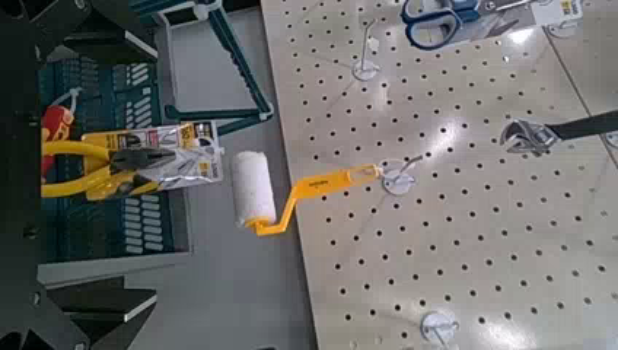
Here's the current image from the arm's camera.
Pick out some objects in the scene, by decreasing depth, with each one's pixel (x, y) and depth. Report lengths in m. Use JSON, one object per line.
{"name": "metal pegboard hook", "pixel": [365, 70], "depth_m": 0.460}
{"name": "metal pegboard hook", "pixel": [566, 29], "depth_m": 0.445}
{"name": "metal pegboard hook", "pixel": [395, 181], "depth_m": 0.404}
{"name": "teal plastic basket", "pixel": [111, 98], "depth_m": 0.375}
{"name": "white pegboard", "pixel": [522, 251], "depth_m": 0.365}
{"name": "metal pegboard hook", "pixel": [437, 328], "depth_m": 0.349}
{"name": "red and yellow tool", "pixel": [57, 120], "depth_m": 0.333}
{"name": "yellow paint roller", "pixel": [252, 188], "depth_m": 0.328}
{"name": "yellow pliers", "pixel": [120, 177], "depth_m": 0.318}

